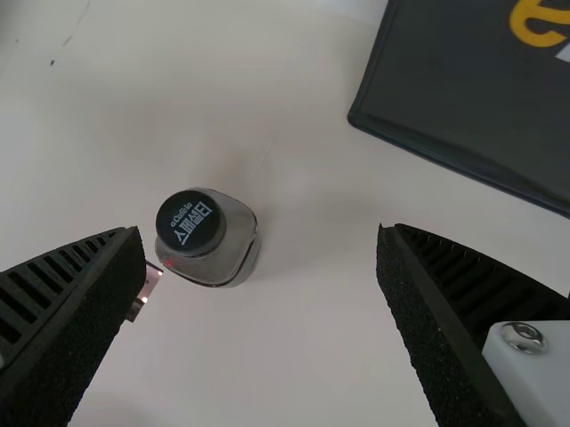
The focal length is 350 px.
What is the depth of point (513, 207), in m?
0.382
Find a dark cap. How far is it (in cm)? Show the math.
Location: (191, 220)
Edge pixels: (166, 199), (215, 248)
Span in the image = sqrt((215 - 166)^2 + (248 - 199)^2) = 69 px
Actual span ≈ 4.2 cm
Distance = focal length * actual span / span in the image = 350 * 4.2 / 69 = 21.3 cm
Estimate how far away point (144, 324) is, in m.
0.348
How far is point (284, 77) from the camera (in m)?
0.421
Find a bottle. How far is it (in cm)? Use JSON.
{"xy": [208, 242], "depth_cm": 20.7}
